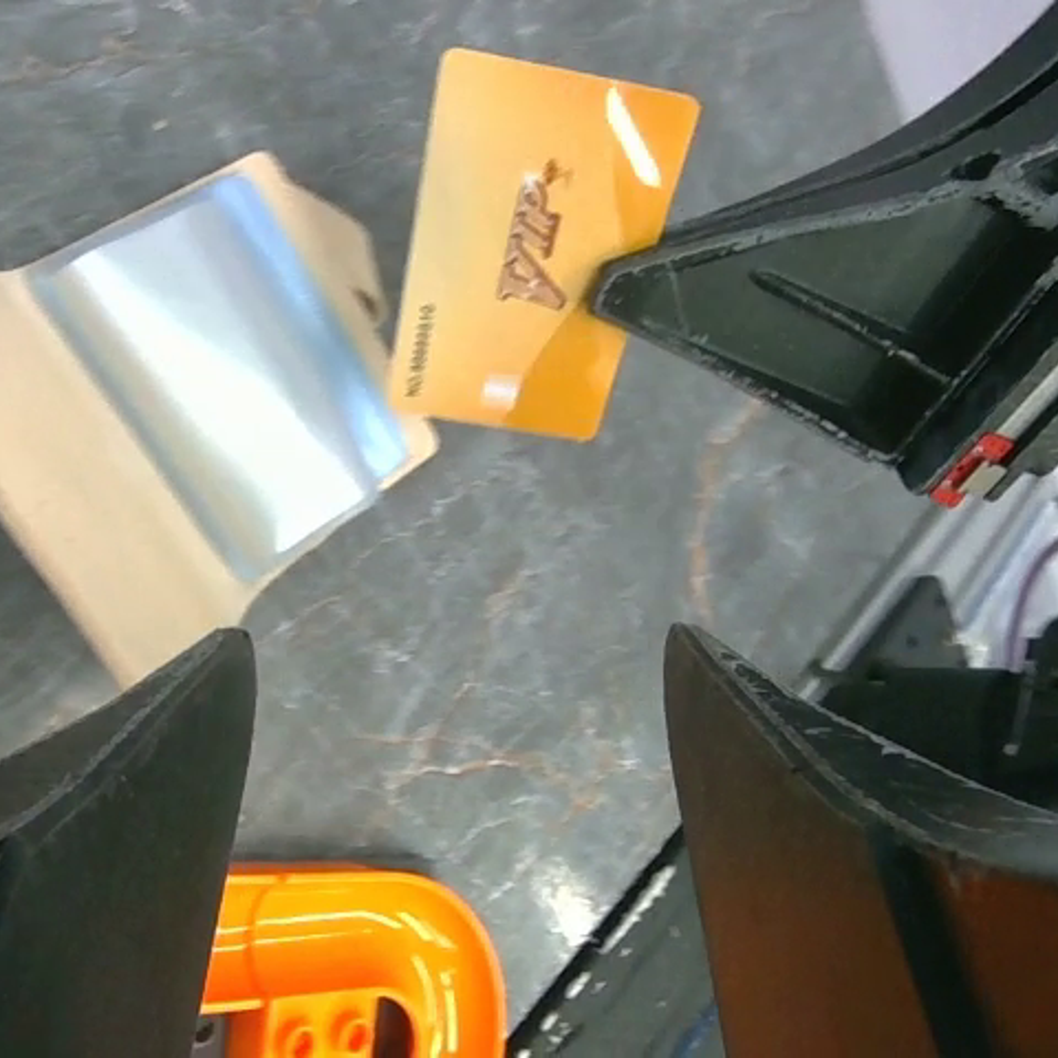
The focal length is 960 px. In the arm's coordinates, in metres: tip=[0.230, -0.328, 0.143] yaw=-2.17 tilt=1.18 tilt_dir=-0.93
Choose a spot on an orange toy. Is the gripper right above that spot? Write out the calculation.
Orange toy: pixel (353, 937)
Going straight down, the gripper lands at: (152, 678)
Gap right in the image ≈ 0.048 m
Gap up in the image ≈ -0.067 m
Image right, in the arm's axes = (cos(yaw), sin(yaw)) = (cos(-2.17), sin(-2.17)) = (-0.564, -0.826)
Image up, in the arm's axes = (-sin(yaw), cos(yaw)) = (0.826, -0.564)
Move = gap right · image right + gap up · image up = 0.048 · (-0.564, -0.826) + (-0.067) · (0.826, -0.564) = (-0.082, -0.002) m
New position = tip + move = (0.230, -0.328) + (-0.082, -0.002) = (0.148, -0.330) m
Distance to move = √((-0.082)² + (-0.002)²) = 0.082 m
Lined up (within 0.02 m)? 0.082 ≥ 0.02, so no
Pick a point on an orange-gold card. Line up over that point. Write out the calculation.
Orange-gold card: pixel (554, 159)
Going straight down, the gripper lands at: (152, 678)
Gap right in the image ≈ 0.035 m
Gap up in the image ≈ 0.104 m
Image right, in the arm's axes = (cos(yaw), sin(yaw)) = (cos(-2.17), sin(-2.17)) = (-0.564, -0.826)
Image up, in the arm's axes = (-sin(yaw), cos(yaw)) = (0.826, -0.564)
Move = gap right · image right + gap up · image up = 0.035 · (-0.564, -0.826) + 0.104 · (0.826, -0.564) = (0.066, -0.088) m
New position = tip + move = (0.230, -0.328) + (0.066, -0.088) = (0.296, -0.416) m
Distance to move = √(0.066² + (-0.088)²) = 0.110 m
Lined up already (within 0.02 m)? 0.110 ≥ 0.02, so no
